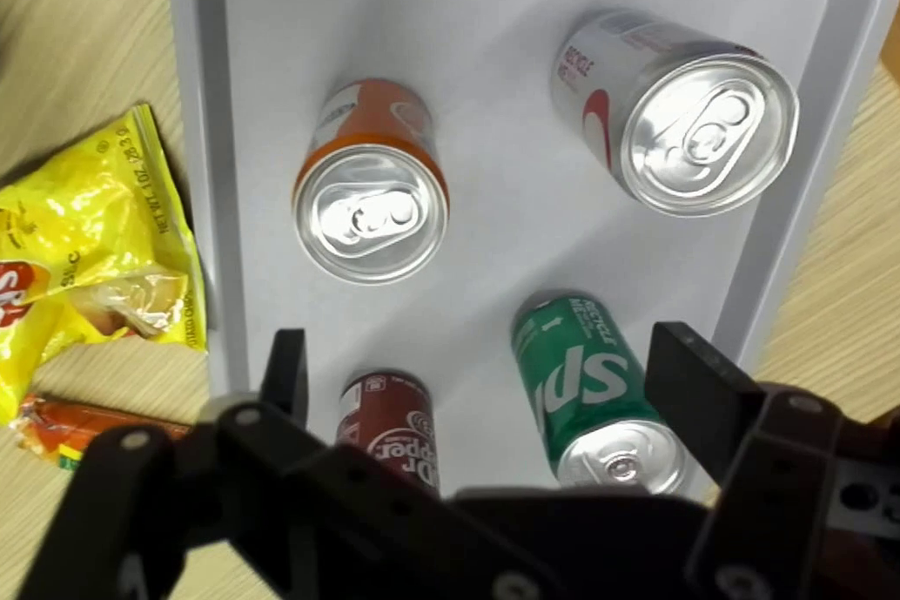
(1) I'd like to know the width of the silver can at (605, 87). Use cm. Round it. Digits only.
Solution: 6
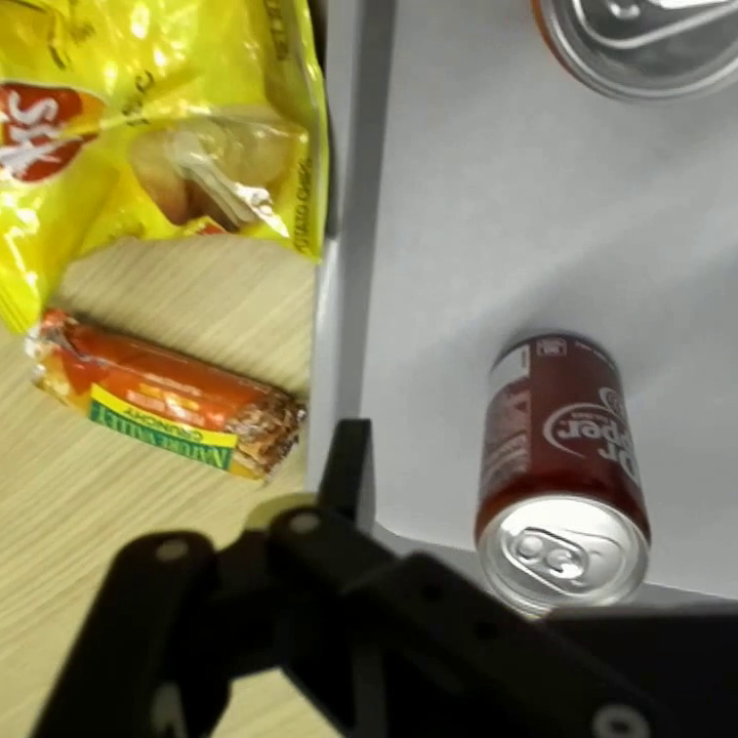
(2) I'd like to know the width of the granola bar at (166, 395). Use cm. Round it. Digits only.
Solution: 4
